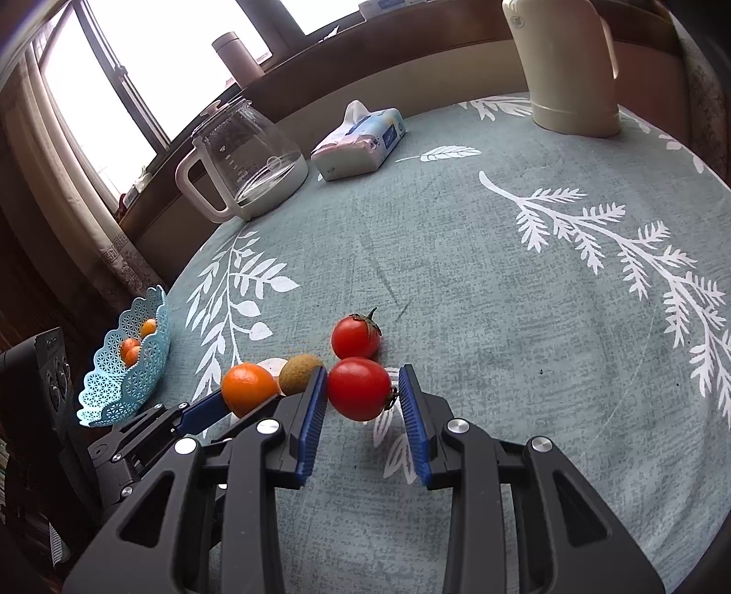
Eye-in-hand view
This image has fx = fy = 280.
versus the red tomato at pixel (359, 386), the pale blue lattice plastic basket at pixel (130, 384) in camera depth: farther
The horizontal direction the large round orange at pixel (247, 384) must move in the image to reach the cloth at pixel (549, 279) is right.
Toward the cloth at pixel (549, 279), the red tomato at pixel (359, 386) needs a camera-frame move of 108 mm right, 47 mm up and 25 mm forward.
